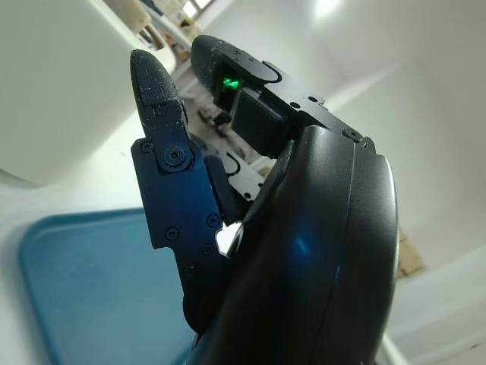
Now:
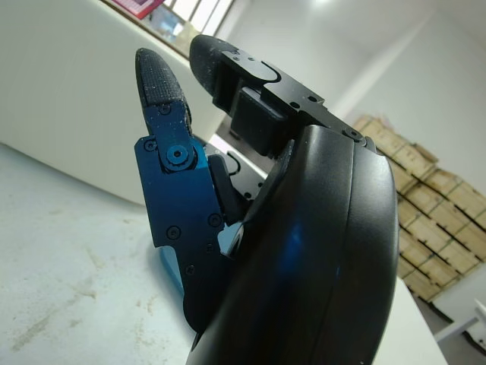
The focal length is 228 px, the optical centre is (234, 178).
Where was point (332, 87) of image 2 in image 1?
hidden
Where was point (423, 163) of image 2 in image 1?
hidden
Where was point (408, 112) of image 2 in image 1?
hidden
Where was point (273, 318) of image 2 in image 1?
on the gripper
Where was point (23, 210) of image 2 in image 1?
out of view
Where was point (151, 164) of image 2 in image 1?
on the gripper
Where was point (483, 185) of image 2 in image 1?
hidden
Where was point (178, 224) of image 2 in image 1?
on the gripper
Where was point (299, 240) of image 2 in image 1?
on the gripper
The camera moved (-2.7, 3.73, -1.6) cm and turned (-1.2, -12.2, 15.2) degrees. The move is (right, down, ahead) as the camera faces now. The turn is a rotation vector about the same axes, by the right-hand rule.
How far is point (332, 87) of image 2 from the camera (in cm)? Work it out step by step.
Match in image 1: hidden, so can't triangulate
Depth ≈ 276.4 cm
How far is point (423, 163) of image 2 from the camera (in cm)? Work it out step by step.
Match in image 1: hidden, so can't triangulate
Depth ≈ 247.4 cm
